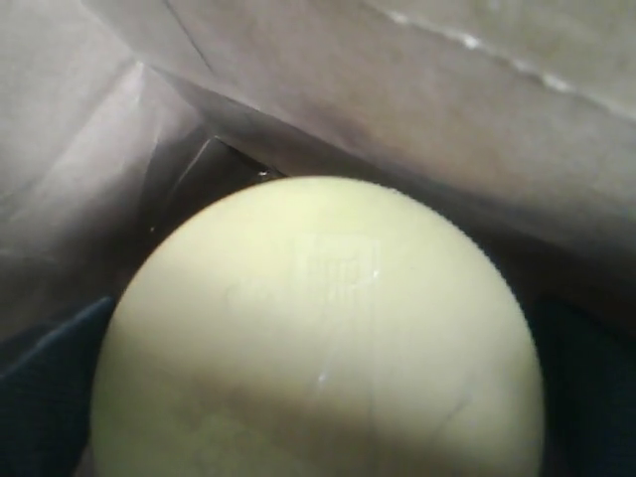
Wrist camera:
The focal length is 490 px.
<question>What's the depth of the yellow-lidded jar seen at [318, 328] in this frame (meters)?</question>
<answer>approximately 0.077m</answer>
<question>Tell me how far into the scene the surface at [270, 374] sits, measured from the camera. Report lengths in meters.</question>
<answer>approximately 0.074m</answer>
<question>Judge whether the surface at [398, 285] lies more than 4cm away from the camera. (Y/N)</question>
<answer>Y</answer>
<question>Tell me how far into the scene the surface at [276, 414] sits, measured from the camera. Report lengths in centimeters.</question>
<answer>approximately 7.2cm</answer>
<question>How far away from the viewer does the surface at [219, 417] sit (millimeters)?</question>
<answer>approximately 73mm</answer>
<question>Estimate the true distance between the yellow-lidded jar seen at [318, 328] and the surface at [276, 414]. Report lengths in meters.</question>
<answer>approximately 0.014m</answer>
